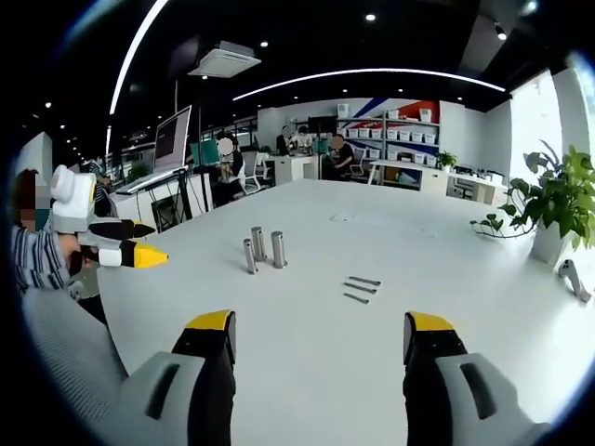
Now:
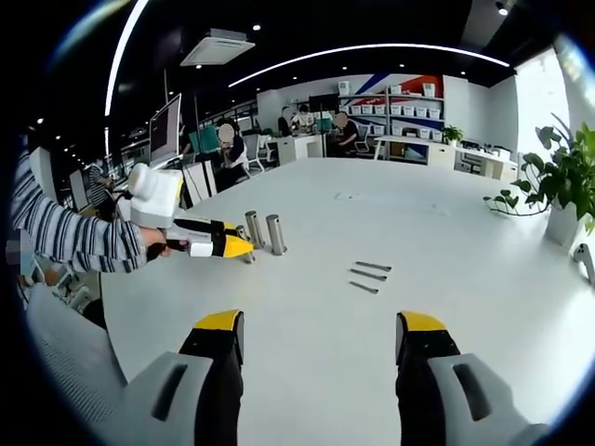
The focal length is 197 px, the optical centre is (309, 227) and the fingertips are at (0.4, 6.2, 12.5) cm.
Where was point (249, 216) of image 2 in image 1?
[255, 232]
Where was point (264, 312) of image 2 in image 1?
[263, 319]
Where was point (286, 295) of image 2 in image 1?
[286, 303]
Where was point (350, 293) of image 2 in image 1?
[343, 304]
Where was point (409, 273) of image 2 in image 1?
[397, 287]
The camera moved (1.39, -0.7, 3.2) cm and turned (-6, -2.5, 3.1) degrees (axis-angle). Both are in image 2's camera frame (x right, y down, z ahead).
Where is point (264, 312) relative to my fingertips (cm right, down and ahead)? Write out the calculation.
Match in image 1: (263, 319)
Lens distortion: too large to triangulate
Depth by eye: about 21.5 cm
Right of the camera: about -5.4 cm
Down from the camera: about 10.2 cm
Offset = (right, down, depth) - fingertips = (-5.4, 10.2, 21.5) - (0.4, 6.2, 12.5) = (-5.8, 4.0, 9.0) cm
If I closed now, would that point be between the fingertips? no
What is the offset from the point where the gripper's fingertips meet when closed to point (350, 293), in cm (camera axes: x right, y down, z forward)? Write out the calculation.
Match in image 1: (343, 304)
Lens distortion: small
With the camera's turn undone = (343, 304) rotated by (6, 2.5, -3.1) degrees = (354, 280)
Parallax in y = 280 - 293 = -13 px
Pixels from centre = 280 - 227 = 53 px
Depth = (focal length * move down - pixels from centre * move ahead) / parallax = (197 * (-0.7) - 53 * 3.2) / (-13) = (-137.9 - 169.6) / (-13) = -307.5 / (-13) = 23.7 cm
Right of the camera: about 5.2 cm
Down from the camera: about 8.4 cm
Offset = (right, down, depth) - fingertips = (5.2, 8.4, 23.7) - (0.4, 6.2, 12.5) = (4.8, 2.2, 11.2) cm
If I closed now, would that point be between the fingertips? no
